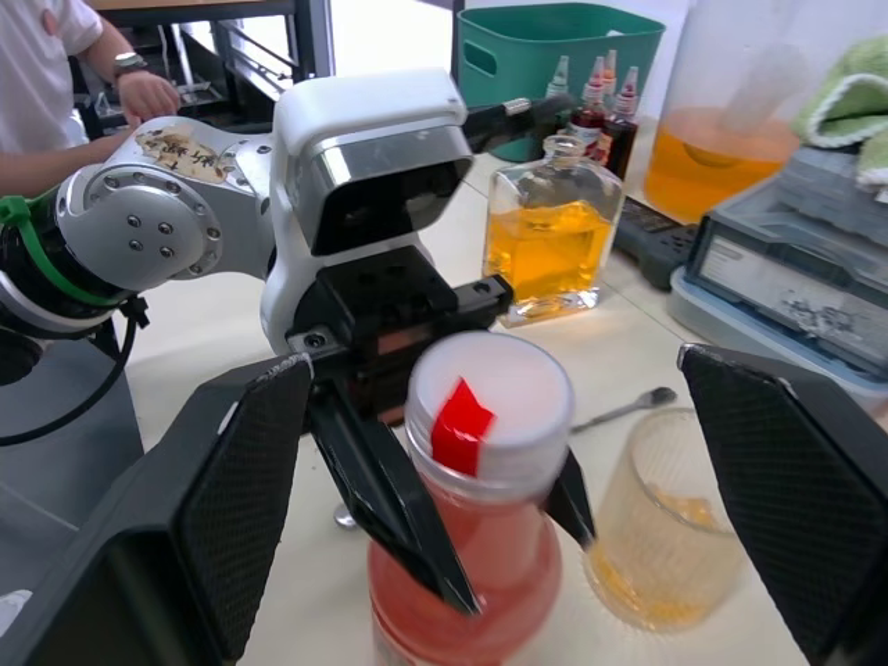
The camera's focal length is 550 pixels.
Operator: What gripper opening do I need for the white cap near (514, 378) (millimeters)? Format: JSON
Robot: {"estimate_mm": 35}
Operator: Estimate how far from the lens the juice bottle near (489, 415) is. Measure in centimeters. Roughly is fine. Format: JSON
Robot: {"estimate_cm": 11}
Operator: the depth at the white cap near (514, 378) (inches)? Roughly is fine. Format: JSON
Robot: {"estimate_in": 5}
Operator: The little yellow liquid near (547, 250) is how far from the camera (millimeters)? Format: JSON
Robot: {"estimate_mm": 412}
